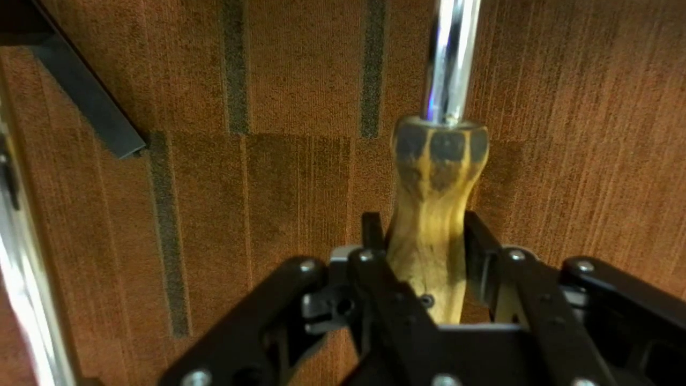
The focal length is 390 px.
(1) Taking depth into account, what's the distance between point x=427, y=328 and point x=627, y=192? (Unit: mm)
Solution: Close to 1287 mm.
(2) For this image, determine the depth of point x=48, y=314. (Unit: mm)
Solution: The camera is 143 mm from point x=48, y=314.
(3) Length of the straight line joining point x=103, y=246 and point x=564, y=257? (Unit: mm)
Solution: They're about 1297 mm apart.
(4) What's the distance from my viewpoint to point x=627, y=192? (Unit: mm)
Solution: Depth: 1112 mm.
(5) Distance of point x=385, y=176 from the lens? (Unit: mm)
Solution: Looks like 1040 mm.
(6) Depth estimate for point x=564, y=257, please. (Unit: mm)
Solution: The depth is 1179 mm.
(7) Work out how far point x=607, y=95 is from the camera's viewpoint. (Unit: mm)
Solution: It's about 1005 mm away.
